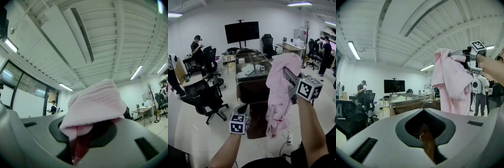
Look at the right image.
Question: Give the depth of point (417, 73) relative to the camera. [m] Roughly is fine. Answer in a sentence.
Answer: Point (417, 73) sits 4.26 m from the camera.

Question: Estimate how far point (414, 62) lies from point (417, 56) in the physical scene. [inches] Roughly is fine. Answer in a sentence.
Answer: Point (414, 62) lies at a distance from point (417, 56) of about 39 in.

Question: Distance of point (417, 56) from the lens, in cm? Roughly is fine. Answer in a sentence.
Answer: The camera sees point (417, 56) at a depth of 218 cm.

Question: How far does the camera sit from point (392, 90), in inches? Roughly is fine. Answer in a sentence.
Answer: Point (392, 90) lies at roughly 99 in from the camera.

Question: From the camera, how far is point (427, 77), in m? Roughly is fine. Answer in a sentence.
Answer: The camera is separated from point (427, 77) by 5.03 m.

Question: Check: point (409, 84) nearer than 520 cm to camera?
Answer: Yes.

